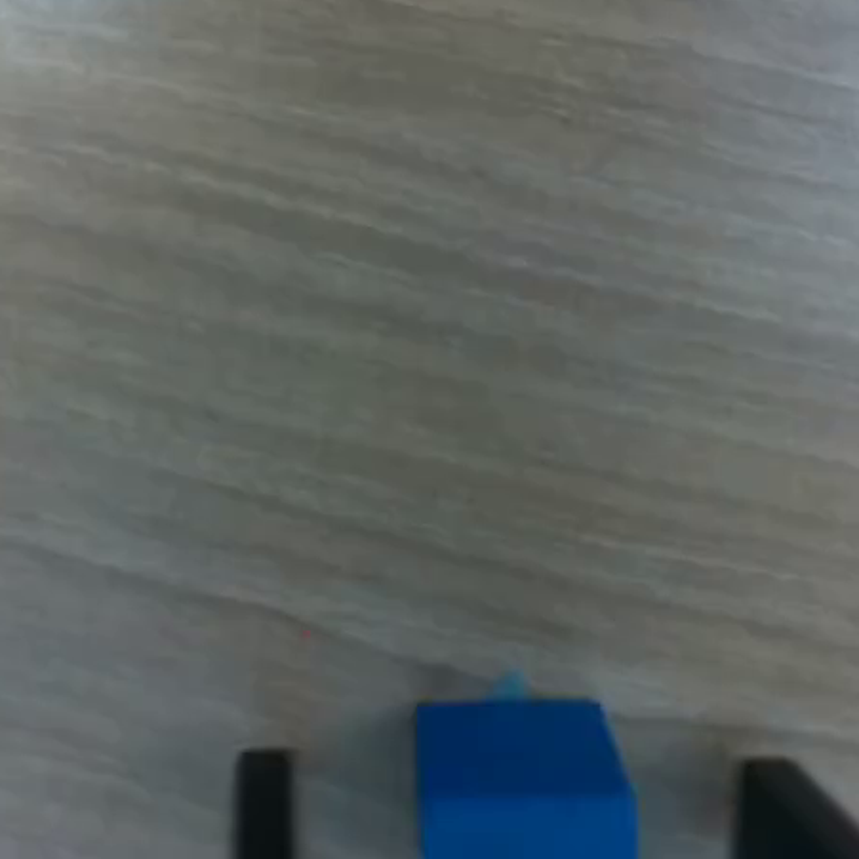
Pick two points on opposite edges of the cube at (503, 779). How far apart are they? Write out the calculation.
Real size ≈ 2.5 cm
Opposite edges: (418, 779), (627, 779)
Size in pixels = 627 − 418 = 209 px
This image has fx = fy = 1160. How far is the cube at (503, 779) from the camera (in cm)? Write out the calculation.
Distance from the camera = focal length × real size ÷ size in pixels = 1160 × 2.5 ÷ 209 = 13.9 cm
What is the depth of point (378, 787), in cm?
16.7
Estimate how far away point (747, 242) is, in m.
0.148
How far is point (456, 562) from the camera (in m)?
0.159
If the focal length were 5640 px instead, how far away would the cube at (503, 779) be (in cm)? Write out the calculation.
Distance from the camera = focal length × real size ÷ size in pixels = 5640 × 2.5 ÷ 209 = 67.5 cm
